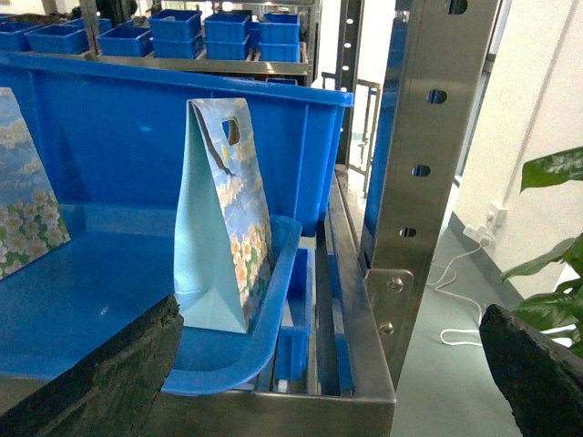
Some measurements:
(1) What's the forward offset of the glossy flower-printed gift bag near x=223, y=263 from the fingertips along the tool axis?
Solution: 121 mm
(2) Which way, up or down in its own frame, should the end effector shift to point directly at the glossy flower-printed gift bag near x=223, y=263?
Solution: down
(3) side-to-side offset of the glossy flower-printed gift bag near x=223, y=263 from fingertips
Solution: 62 mm left
